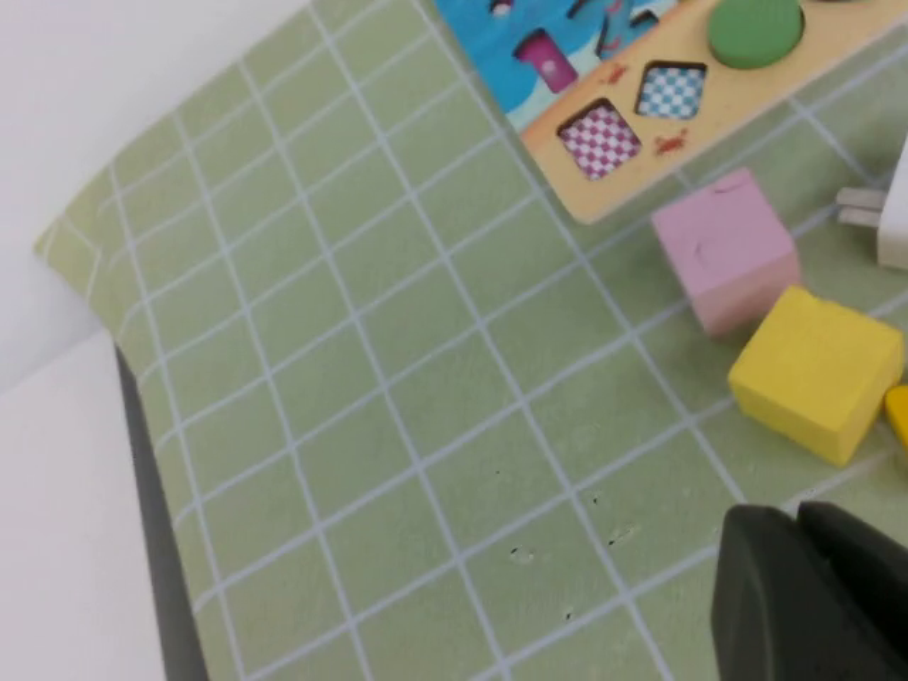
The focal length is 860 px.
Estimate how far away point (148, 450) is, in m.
0.539
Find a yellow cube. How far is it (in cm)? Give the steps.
Position in the image: (819, 372)
Endpoints: (755, 332), (879, 406)
Apparent size = √((879 − 755)² + (406 − 332)²) = 144 px
Actual size ≈ 4.4 cm
Depth = focal length × actual size ÷ apparent size = 860 × 4.4 ÷ 144 = 26.3 cm
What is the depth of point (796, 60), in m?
0.339
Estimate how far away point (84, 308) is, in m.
0.592
